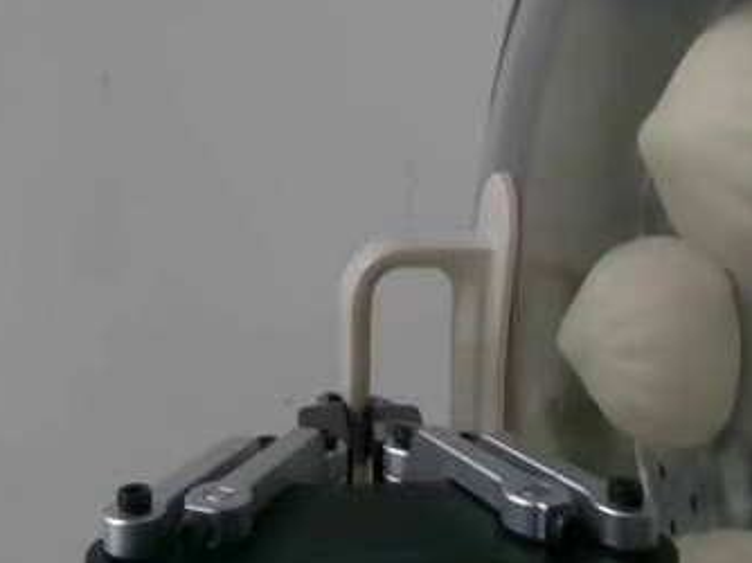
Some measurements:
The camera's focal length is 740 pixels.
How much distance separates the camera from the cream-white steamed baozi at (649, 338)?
It's about 25.3 cm away.
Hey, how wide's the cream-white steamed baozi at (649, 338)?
6.3 cm
